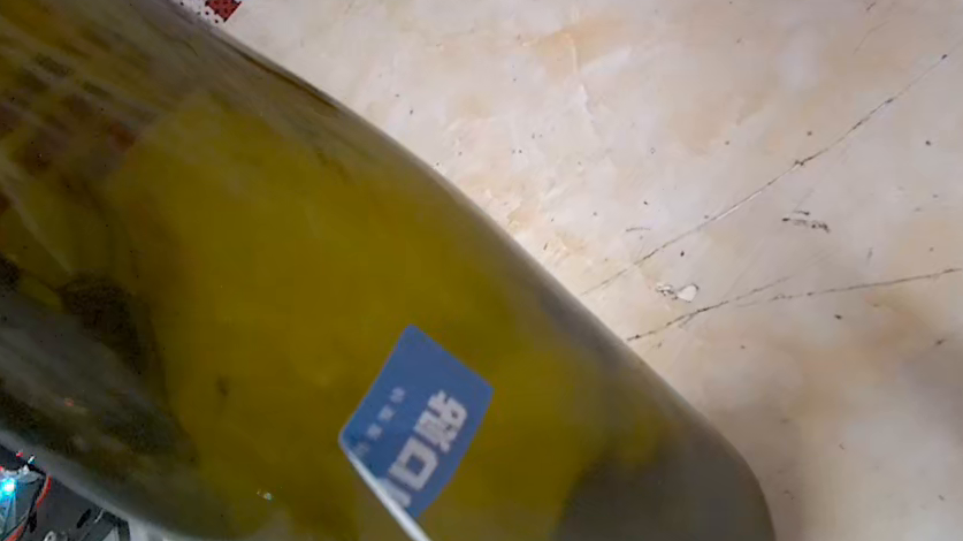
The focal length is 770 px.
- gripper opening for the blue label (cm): 1.8
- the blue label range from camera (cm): 11.4
